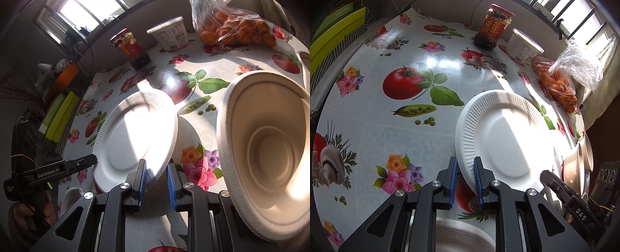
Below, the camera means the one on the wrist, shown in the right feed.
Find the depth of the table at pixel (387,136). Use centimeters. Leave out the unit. 12.0
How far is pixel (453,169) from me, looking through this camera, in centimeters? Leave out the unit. 9.6
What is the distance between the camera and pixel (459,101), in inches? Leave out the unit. 6.7
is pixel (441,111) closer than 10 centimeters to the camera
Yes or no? No.
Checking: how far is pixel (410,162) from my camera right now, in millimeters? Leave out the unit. 119
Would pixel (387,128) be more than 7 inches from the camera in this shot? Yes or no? No.
